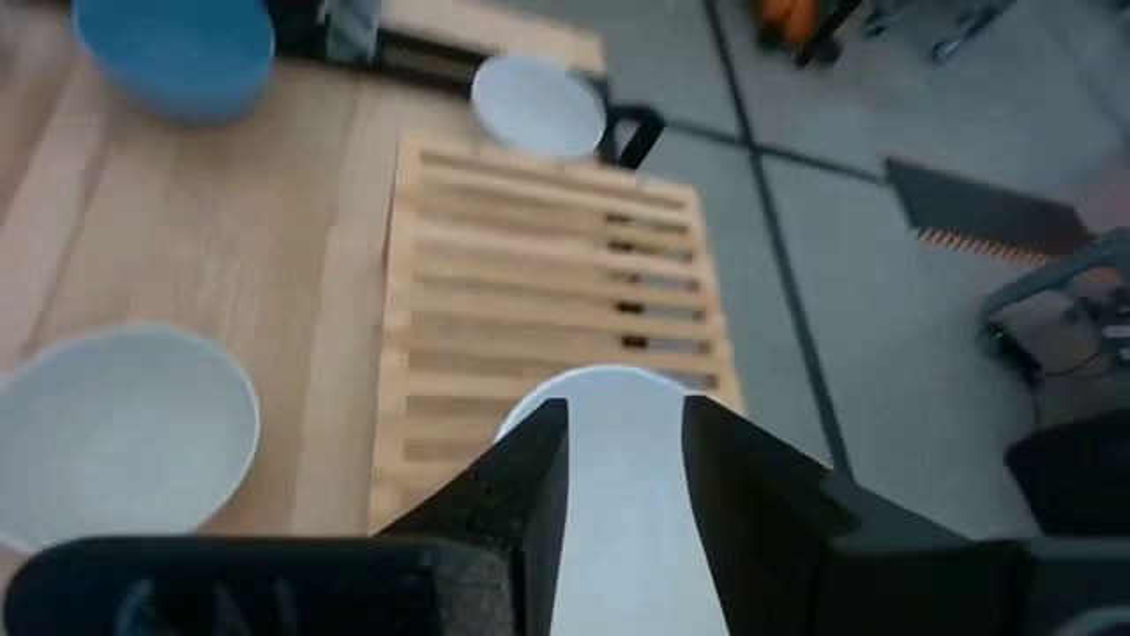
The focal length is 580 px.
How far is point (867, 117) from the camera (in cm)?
275.3
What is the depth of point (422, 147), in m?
0.421
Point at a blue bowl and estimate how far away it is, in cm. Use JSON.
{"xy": [182, 52], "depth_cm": 55.0}
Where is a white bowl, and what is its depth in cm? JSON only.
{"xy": [535, 105], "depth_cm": 67.5}
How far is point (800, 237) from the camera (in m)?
2.168
